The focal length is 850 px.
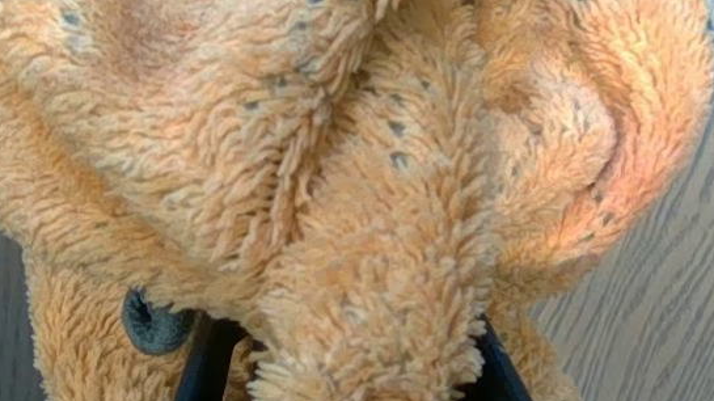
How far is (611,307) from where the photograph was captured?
41.0cm

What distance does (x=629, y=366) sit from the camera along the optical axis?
41.8 centimetres

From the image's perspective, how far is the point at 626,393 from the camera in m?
0.422

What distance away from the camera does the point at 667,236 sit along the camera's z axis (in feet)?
1.312

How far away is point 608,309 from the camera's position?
41.0 cm

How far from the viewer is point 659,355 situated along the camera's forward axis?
416 mm

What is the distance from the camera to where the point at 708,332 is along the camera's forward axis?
0.412 meters

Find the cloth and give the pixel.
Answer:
[316,109]
